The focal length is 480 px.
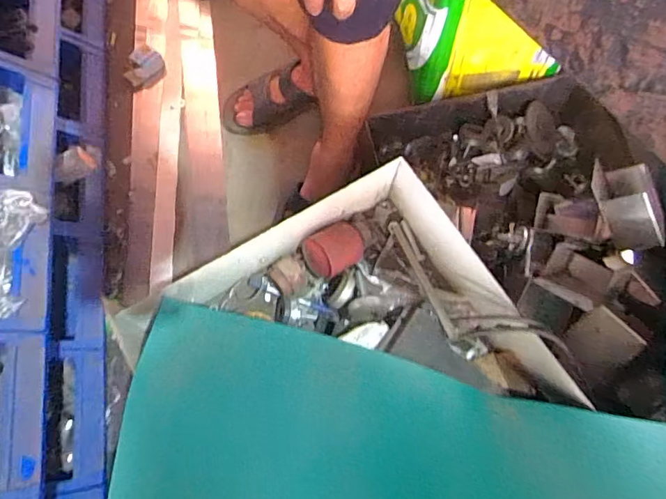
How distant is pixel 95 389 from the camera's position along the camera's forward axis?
2.582ft

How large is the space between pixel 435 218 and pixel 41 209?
53.7 cm

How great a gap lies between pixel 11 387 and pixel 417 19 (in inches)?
31.14

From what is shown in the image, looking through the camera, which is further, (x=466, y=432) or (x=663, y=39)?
(x=466, y=432)

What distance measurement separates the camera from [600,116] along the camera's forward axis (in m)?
0.868

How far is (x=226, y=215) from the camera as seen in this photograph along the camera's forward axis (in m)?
0.905

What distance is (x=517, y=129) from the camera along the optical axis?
2.979ft

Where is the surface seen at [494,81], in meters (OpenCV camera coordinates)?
(0.286, -0.299, 0.849)

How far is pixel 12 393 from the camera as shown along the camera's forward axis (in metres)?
0.601

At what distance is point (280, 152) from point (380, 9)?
437mm

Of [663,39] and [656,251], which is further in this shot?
[656,251]

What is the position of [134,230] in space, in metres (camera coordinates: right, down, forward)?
(-0.372, -0.036, 0.894)

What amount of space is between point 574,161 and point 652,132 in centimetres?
40.4

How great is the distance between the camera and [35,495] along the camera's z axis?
0.583m

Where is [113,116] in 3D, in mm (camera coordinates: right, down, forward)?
(-447, -272, 976)

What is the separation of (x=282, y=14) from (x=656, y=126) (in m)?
0.510

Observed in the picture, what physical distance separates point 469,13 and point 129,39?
2.481 ft

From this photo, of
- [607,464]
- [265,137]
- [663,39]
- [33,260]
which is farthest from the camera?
[265,137]

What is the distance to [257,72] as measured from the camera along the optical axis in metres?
0.959

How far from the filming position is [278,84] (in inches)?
36.40

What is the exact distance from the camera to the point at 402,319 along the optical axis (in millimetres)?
629

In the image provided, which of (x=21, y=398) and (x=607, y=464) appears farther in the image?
(x=21, y=398)

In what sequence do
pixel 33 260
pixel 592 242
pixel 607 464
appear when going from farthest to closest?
pixel 592 242
pixel 33 260
pixel 607 464
